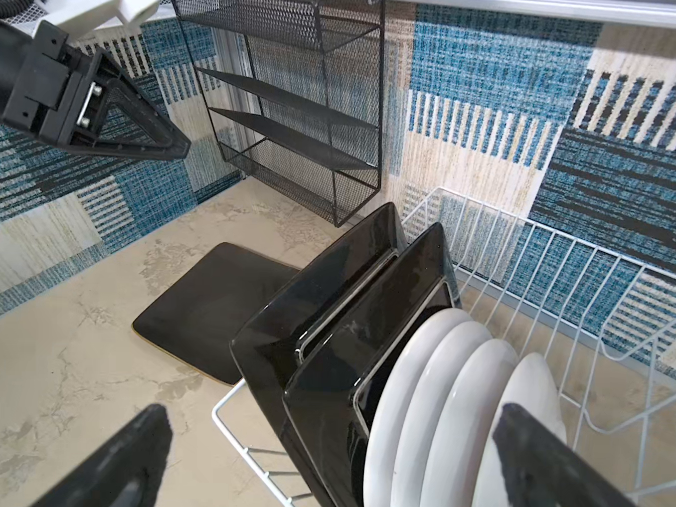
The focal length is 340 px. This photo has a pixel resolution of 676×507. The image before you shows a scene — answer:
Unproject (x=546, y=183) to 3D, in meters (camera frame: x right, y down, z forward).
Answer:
(0.282, -0.090, 0.456)

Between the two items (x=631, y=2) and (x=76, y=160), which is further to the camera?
(x=76, y=160)

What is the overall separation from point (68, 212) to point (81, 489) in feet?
2.387

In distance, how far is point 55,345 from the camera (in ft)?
1.661

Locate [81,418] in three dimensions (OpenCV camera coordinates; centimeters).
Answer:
(-32.6, 19.4, 43.2)

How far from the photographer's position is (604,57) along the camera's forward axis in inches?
13.80

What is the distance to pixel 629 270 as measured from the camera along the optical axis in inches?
17.40

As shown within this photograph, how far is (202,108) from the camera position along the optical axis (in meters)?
0.733

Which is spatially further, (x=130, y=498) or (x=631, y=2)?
(x=631, y=2)

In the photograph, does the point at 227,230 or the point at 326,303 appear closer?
the point at 326,303

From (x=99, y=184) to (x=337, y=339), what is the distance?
63.7 cm

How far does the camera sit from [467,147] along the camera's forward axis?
1.640 feet

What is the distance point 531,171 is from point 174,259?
606 millimetres

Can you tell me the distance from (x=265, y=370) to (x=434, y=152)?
42.2 cm

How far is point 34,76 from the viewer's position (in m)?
0.209

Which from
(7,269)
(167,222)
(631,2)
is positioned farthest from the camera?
(167,222)

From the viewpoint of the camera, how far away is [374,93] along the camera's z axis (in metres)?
0.541

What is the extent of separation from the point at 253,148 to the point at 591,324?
2.320 ft

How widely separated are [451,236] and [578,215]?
0.612 ft

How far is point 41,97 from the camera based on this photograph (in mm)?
211

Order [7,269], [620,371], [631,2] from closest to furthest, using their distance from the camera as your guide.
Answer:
1. [631,2]
2. [620,371]
3. [7,269]

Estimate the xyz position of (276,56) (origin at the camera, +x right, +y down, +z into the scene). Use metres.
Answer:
(-0.122, -0.363, 0.644)

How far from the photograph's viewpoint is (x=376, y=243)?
1.107ft
